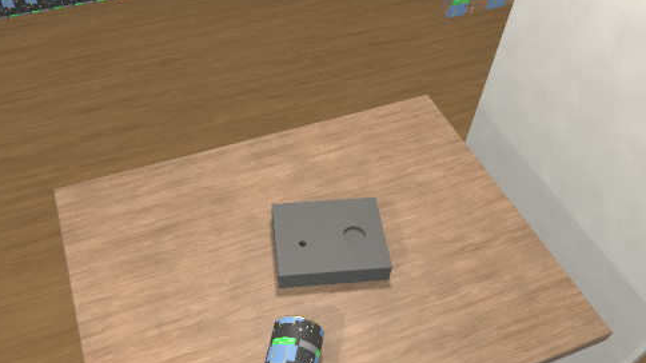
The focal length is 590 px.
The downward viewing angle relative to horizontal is 49°.
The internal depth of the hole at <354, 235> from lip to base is 0.3 in.
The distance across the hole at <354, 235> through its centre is 1.4 in.
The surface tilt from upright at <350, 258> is 90°.
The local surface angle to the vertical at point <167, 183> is 90°.
